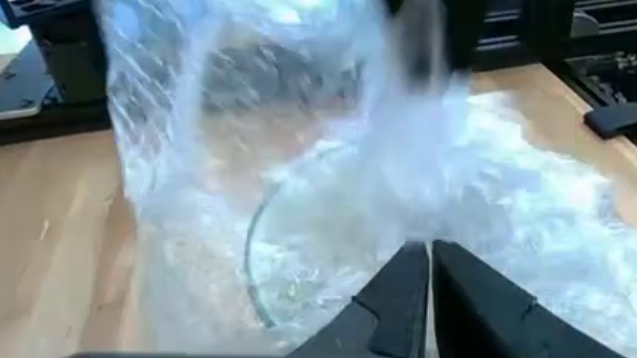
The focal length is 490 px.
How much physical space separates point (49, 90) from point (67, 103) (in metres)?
0.024

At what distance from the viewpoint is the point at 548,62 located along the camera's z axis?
360 mm

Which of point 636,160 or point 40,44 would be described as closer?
point 636,160

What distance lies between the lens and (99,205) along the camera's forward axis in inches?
11.44

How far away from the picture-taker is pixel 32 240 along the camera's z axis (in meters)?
0.275

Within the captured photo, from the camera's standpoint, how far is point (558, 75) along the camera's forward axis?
34.9 centimetres

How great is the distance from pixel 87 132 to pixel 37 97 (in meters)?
0.047

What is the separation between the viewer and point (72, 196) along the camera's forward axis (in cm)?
30.1

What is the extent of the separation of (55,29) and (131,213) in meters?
0.153

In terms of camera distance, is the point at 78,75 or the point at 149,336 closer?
the point at 149,336

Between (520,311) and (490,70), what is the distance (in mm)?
326

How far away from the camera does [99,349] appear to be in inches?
8.59

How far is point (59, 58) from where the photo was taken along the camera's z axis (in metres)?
0.353

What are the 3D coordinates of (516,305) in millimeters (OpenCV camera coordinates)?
(29, 19, 69)

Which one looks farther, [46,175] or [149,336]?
[46,175]

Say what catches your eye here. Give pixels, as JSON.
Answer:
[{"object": "bubble wrap", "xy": [425, 229]}]

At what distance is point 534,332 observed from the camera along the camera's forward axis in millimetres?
61

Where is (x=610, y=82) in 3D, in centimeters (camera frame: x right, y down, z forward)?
(23.0, -7.6, 36.0)
